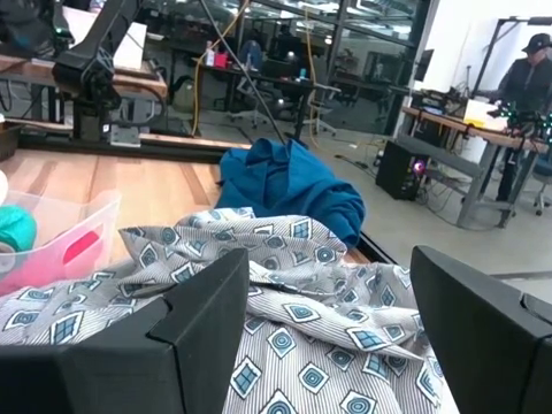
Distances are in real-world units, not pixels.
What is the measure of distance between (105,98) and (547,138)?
10.620 feet

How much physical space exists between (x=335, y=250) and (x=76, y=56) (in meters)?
0.548

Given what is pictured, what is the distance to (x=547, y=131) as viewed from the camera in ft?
9.043

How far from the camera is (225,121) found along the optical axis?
12.331 feet

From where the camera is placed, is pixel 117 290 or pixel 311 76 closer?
pixel 117 290

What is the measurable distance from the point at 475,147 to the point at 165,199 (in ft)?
10.133

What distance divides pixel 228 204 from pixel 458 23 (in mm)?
4287

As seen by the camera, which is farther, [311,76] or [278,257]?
[311,76]

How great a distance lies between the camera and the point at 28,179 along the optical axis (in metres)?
0.557

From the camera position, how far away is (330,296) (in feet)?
1.081

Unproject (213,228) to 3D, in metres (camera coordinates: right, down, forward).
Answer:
(-0.056, 0.020, 0.346)

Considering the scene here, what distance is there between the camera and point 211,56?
3315 millimetres

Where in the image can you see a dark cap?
(537, 43)

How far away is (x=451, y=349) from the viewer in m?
0.079

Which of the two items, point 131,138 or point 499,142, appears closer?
point 131,138

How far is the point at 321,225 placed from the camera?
398mm

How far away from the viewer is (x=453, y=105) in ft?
9.507

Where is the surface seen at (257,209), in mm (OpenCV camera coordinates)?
(-26, 4, 544)

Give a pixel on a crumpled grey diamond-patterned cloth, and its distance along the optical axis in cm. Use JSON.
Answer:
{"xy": [283, 311], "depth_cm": 27.9}
